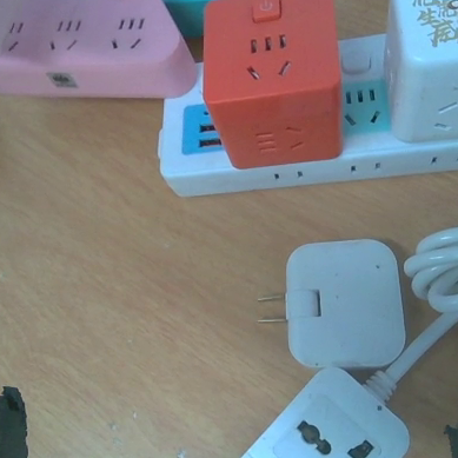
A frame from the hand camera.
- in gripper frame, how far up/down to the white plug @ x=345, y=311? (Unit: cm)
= down: 4.9
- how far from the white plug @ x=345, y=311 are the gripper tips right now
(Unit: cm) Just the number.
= 14.3
